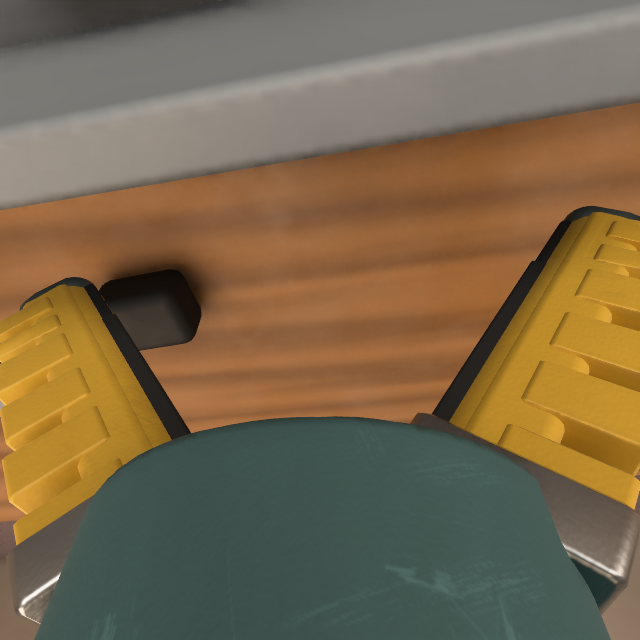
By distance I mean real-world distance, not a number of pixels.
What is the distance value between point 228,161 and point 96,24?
0.387ft

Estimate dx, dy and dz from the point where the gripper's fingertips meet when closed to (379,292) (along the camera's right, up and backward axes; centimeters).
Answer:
(2.7, 0.5, -8.8)

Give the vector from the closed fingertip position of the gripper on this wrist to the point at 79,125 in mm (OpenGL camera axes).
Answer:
(-28, 15, 67)

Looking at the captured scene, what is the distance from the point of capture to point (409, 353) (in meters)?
0.233

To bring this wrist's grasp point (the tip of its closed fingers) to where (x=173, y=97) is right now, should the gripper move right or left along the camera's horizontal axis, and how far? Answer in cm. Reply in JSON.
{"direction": "left", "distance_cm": 1.7}

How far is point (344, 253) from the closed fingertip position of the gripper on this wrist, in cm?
7.8

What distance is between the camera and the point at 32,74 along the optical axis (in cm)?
8.0

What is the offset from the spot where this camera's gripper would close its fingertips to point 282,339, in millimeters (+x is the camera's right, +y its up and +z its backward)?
(-20, -17, -109)

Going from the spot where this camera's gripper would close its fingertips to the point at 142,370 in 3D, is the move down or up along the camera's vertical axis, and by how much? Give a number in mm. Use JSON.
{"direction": "down", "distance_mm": 17}

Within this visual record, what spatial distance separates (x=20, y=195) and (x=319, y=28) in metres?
0.047

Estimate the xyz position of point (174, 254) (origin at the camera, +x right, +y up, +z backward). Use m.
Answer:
(-0.063, 0.028, -0.193)

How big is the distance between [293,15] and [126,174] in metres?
0.048

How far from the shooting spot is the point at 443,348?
0.230 metres

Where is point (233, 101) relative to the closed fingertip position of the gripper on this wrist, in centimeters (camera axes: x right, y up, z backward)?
(-1.0, 1.7, 6.9)

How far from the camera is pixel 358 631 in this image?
0.107ft

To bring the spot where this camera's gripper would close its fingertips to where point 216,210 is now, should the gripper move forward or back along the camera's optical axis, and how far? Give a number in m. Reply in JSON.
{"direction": "forward", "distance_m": 0.061}

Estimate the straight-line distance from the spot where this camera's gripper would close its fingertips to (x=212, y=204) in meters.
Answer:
0.083

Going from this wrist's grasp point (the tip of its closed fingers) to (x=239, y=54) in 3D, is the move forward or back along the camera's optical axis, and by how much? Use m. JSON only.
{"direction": "back", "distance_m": 0.058}

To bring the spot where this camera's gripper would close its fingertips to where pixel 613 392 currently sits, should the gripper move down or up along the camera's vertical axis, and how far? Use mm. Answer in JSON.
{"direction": "down", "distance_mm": 18}

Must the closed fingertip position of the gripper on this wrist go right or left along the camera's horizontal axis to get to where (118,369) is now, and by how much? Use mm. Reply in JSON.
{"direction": "left", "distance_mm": 39}
